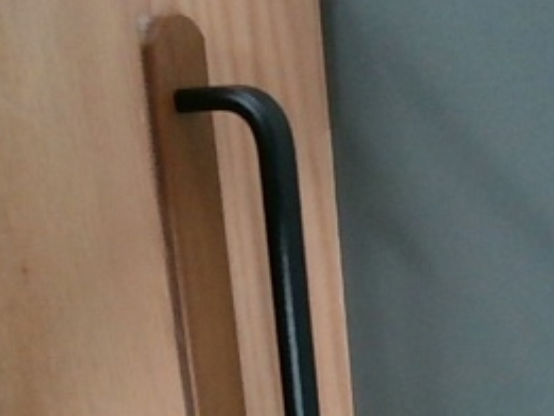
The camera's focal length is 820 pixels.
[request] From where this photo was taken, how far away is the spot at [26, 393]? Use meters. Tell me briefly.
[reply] 0.182 m.
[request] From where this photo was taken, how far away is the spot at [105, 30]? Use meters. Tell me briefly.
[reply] 0.218 m.
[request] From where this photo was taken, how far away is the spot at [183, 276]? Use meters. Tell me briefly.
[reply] 0.248 m.
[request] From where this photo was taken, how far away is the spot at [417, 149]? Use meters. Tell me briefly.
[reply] 0.356 m.
